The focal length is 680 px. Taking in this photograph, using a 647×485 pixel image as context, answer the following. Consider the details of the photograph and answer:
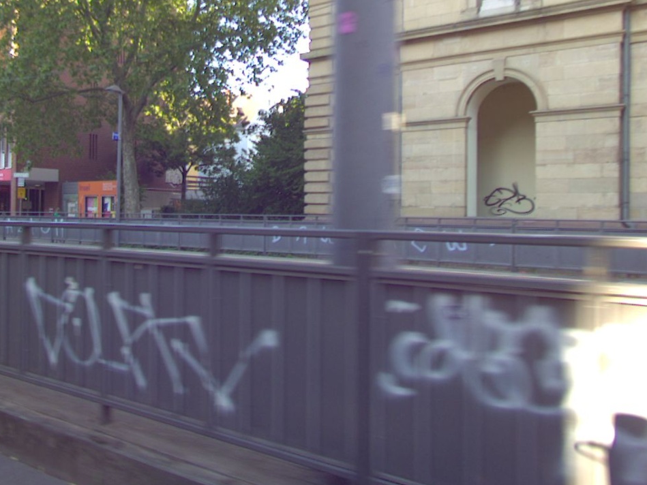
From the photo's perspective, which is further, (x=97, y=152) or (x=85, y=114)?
(x=97, y=152)

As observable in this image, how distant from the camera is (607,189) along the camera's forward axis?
1750cm

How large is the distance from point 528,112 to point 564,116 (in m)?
4.08

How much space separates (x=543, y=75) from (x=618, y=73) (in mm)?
1680

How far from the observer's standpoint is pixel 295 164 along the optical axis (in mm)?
26454

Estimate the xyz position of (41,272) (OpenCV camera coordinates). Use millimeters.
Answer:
(-6304, 679, 14546)

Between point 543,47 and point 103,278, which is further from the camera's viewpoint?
point 543,47

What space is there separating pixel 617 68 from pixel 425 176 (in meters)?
5.29

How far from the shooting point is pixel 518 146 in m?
22.1

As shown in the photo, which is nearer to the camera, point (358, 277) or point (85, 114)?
point (358, 277)

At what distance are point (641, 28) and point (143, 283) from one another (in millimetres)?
13074

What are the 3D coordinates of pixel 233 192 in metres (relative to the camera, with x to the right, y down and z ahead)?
(-4.11, -2.21, 30.77)

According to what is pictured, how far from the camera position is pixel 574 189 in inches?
704

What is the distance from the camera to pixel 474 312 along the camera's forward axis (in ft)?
32.3

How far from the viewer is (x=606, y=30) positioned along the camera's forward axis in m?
17.3

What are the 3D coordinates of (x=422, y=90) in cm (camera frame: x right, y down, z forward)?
(275, -421, 1983)

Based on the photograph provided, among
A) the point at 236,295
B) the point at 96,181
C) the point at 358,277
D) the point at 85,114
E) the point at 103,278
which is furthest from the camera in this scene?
the point at 96,181

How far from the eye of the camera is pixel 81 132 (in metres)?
34.1

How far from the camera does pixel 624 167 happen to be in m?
17.6

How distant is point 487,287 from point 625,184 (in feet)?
27.2

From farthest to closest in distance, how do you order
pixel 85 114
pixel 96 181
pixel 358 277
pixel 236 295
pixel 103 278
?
pixel 96 181 → pixel 85 114 → pixel 103 278 → pixel 358 277 → pixel 236 295

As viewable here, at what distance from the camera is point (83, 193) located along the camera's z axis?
127 ft

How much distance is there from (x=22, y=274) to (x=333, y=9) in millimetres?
13087
